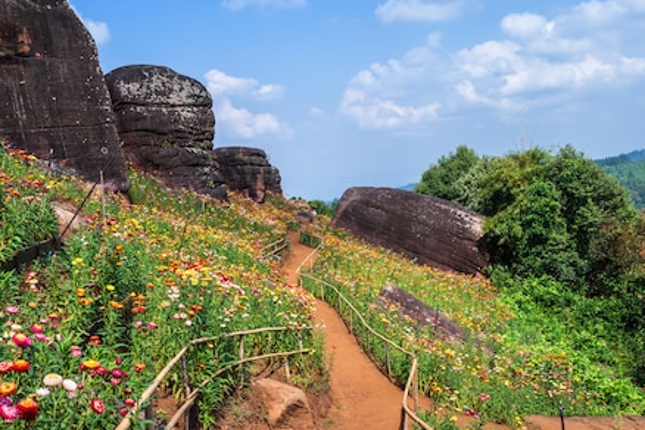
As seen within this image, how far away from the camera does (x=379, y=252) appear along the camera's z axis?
30.3 meters

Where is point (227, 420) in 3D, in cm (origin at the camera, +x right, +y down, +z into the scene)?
(-114, 246, 666)

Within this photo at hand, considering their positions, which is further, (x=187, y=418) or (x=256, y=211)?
(x=256, y=211)

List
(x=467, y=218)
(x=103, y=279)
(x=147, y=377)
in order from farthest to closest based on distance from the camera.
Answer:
1. (x=467, y=218)
2. (x=103, y=279)
3. (x=147, y=377)

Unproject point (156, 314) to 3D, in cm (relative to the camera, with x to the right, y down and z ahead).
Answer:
(-189, 114, 629)

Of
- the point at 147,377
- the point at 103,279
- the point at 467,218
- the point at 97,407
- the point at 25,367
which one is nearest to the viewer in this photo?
the point at 25,367

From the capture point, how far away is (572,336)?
2237 cm

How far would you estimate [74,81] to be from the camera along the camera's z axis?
1801 cm

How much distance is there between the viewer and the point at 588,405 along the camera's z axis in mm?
13911

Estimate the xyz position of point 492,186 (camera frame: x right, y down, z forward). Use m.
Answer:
(9.91, -1.68, 33.57)

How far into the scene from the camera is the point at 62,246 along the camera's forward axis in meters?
7.91

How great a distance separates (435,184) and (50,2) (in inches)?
1425

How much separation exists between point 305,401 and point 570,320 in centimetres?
1913

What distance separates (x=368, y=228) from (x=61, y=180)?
23.2 metres

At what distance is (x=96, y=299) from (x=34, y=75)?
14165 mm

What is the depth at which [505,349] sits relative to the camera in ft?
55.8

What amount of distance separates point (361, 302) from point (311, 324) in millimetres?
4439

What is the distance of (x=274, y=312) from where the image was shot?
10.1 metres

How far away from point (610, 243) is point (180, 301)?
25456 millimetres

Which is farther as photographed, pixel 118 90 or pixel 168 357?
pixel 118 90

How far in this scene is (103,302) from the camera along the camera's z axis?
252 inches

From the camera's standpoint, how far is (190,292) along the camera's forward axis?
7238 mm
